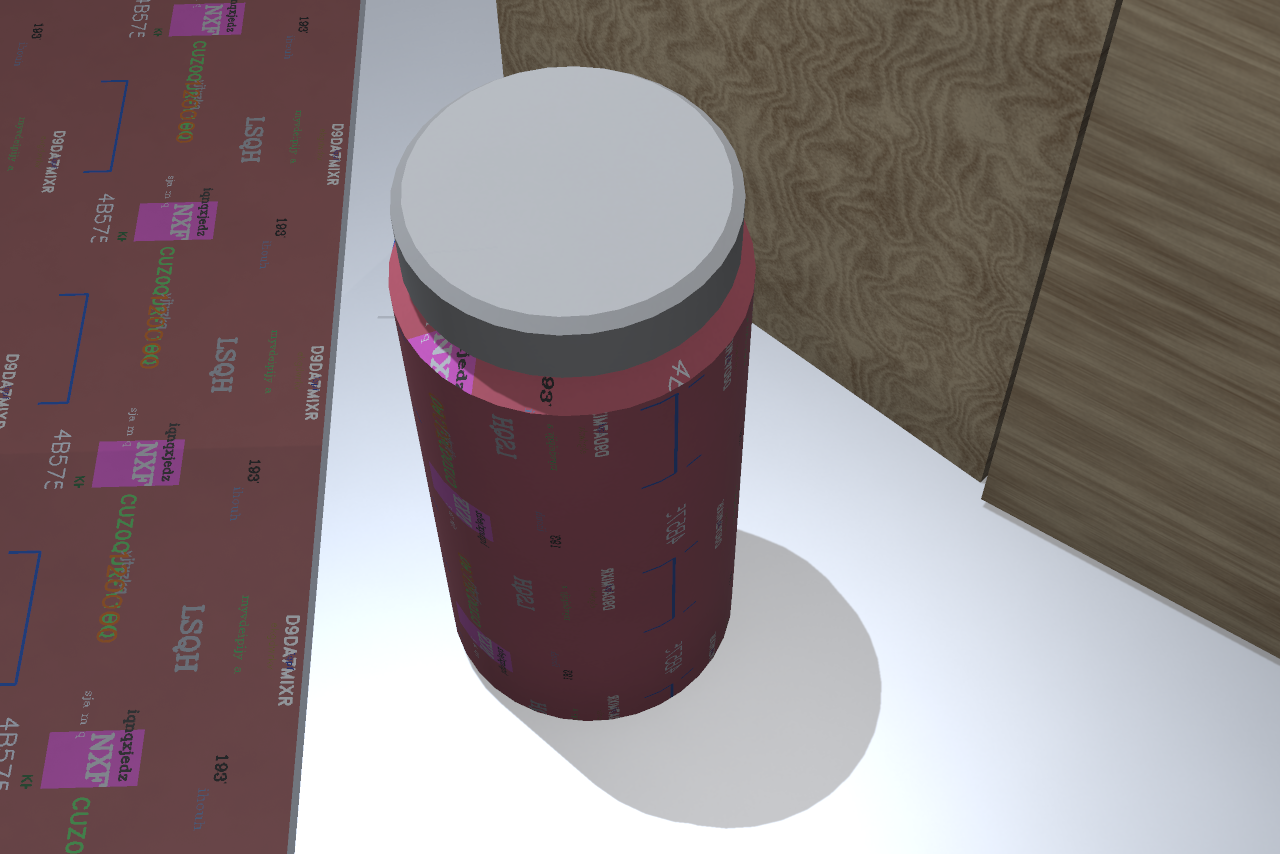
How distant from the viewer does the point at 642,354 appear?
0.279m

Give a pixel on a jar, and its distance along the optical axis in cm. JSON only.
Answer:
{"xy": [578, 379], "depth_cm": 28.3}

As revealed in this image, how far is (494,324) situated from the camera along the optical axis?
27.2 cm

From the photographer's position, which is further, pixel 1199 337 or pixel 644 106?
pixel 1199 337

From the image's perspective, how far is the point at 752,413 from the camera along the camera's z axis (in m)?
0.430

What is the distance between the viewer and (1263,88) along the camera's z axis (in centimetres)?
28.3

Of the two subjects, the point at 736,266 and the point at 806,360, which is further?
the point at 806,360

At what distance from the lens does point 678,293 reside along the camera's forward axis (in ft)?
0.898

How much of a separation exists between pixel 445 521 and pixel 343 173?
4.349ft

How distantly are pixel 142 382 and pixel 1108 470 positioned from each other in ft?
4.026

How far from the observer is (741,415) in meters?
0.323

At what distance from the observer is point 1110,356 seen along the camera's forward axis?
13.79 inches

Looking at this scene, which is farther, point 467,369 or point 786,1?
point 786,1

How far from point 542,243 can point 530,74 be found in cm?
3.7

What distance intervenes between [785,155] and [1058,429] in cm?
8.3

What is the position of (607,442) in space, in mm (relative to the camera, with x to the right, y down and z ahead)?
(-5, 3, 291)

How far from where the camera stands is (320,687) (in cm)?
39.0

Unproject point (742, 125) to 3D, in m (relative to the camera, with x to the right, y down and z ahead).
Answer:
(0.023, -0.066, 0.394)
